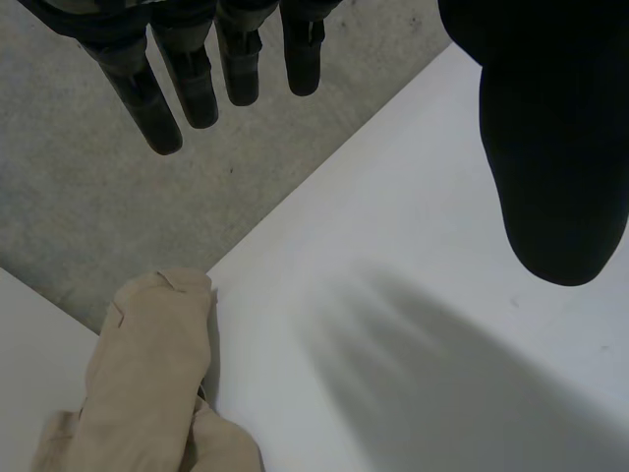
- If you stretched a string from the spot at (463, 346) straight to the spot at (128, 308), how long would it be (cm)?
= 35.1
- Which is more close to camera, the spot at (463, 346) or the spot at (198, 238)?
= spot at (463, 346)
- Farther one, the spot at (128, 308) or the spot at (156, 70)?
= spot at (156, 70)
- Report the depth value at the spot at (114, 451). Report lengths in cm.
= 27.6
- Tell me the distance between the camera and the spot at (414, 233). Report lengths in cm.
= 32.3
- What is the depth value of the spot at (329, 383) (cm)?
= 26.1
